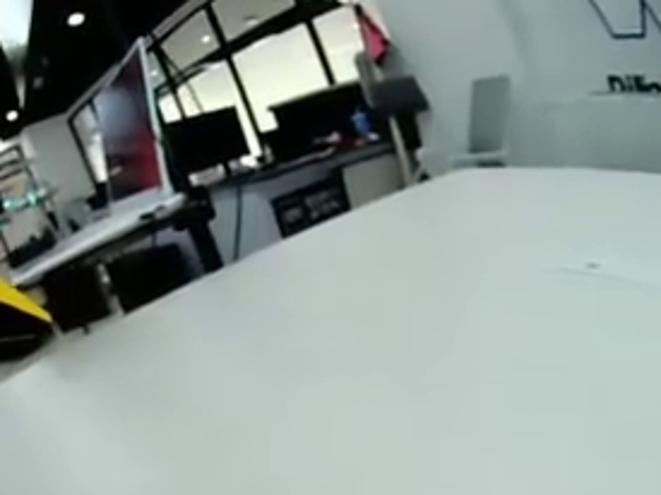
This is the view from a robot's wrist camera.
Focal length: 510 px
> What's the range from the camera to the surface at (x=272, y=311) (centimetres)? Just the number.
48.6
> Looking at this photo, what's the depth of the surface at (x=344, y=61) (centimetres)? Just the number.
327.4
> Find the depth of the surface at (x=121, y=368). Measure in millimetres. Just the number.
431
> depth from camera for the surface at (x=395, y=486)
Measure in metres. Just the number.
0.217
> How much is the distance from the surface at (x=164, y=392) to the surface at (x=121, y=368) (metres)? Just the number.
0.099
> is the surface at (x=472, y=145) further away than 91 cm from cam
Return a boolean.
True
